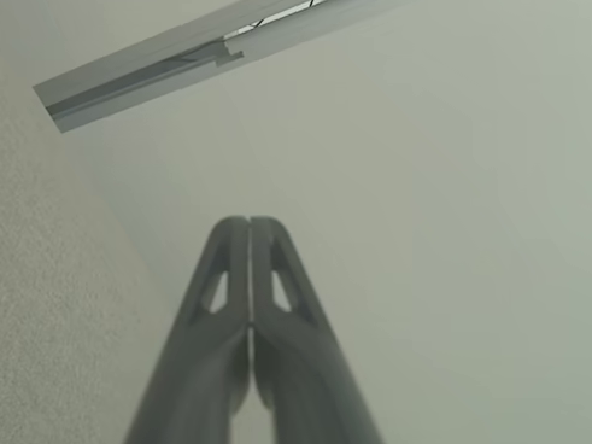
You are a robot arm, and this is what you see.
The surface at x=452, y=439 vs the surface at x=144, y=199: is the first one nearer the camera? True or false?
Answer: False
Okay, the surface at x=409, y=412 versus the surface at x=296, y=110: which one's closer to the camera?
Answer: surface at x=296, y=110
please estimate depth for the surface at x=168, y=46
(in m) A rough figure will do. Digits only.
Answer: 0.70
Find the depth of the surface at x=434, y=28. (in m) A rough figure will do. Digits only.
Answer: 0.74
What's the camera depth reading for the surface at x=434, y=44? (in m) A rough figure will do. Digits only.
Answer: 0.75
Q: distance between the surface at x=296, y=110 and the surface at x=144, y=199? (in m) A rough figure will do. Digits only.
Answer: 0.24
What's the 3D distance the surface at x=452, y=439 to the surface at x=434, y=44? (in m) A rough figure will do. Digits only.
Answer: 0.73
